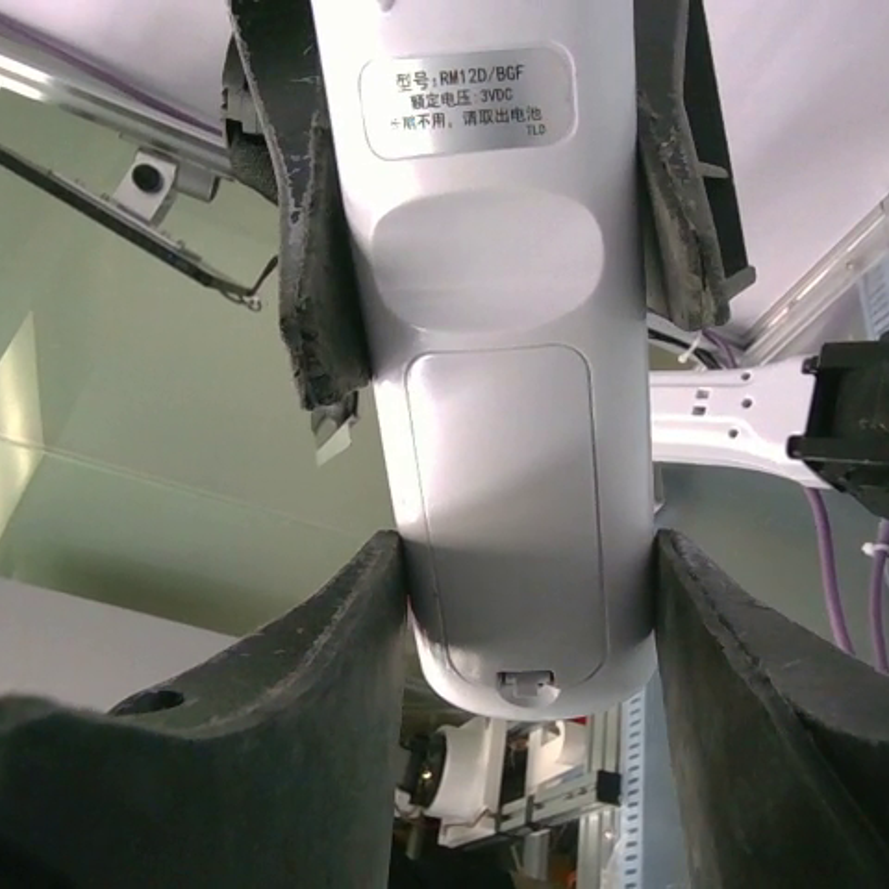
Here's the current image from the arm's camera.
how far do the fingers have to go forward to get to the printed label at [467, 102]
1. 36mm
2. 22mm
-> 2. 22mm
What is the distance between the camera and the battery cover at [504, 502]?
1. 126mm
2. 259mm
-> 1. 126mm
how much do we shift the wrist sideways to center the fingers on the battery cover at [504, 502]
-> Left 5mm
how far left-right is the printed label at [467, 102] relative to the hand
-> Left 9mm
